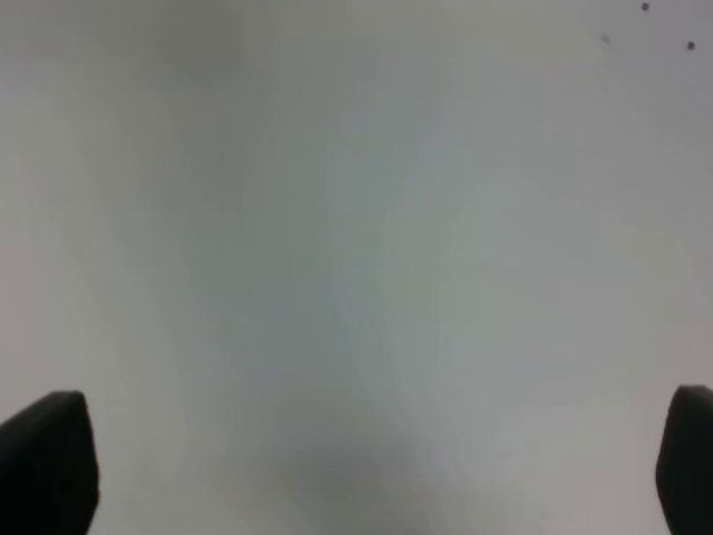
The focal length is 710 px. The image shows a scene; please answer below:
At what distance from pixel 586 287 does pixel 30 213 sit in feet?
0.857

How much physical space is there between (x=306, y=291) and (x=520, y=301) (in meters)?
0.095

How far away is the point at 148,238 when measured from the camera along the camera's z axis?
336 millimetres

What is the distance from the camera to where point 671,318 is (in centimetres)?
30.0

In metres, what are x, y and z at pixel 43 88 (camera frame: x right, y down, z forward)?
(-0.148, -0.085, 0.337)

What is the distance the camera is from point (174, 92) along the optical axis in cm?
32.6

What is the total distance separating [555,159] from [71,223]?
0.226 metres

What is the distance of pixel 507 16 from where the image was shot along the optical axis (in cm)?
29.7

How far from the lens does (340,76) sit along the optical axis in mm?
312

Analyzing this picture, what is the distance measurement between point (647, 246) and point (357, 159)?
0.128 m

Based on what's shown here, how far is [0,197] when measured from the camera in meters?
0.347

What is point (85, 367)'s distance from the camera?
34.9cm

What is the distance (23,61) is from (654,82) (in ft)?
0.929

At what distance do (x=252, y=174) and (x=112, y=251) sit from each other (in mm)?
79

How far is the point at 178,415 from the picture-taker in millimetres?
343

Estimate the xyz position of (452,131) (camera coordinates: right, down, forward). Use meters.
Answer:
(0.042, -0.059, 0.306)

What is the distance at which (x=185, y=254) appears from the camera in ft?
1.095

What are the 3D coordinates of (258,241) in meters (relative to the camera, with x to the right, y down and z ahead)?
(-0.046, -0.012, 0.327)
